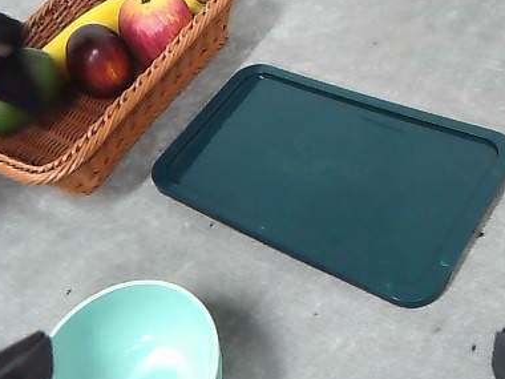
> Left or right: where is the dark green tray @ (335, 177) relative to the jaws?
right
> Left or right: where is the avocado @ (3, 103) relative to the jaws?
left
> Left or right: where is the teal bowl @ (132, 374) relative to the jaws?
left
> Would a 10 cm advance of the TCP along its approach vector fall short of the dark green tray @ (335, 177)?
yes
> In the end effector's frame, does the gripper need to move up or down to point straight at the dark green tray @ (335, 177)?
down
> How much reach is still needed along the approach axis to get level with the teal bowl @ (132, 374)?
approx. 23.3 cm
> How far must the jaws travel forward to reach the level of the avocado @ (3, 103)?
approx. 38.5 cm
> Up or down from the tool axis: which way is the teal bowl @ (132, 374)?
down
